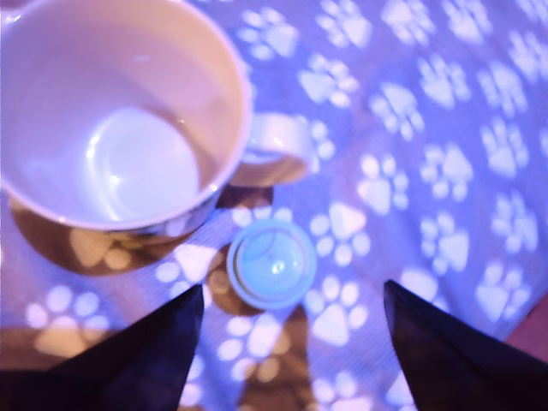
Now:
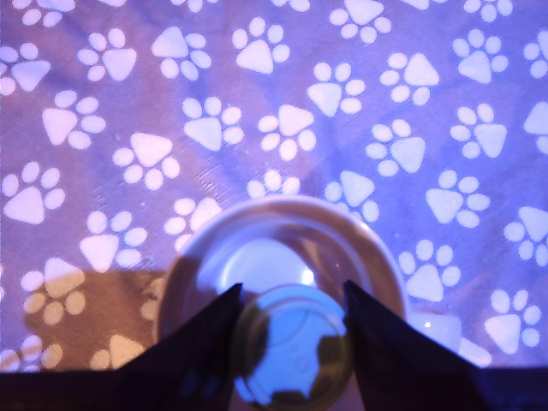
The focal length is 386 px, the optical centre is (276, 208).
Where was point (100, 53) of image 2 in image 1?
out of view
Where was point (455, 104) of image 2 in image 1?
out of view
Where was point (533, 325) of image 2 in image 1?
[402, 190]
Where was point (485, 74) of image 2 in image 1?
out of view
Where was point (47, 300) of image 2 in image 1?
out of view
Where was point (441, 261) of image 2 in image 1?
[316, 136]
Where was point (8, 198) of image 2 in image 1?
out of view
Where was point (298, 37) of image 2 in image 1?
out of view
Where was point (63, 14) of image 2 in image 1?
out of view
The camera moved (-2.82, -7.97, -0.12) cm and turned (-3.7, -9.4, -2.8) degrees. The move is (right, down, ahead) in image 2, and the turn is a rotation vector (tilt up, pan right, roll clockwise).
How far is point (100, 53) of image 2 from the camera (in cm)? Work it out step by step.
Match in image 1: out of view, so can't triangulate
Depth by eye ≈ 21.5 cm
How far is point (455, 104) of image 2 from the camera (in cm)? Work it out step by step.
Match in image 1: out of view, so can't triangulate
Depth by eye ≈ 22.0 cm
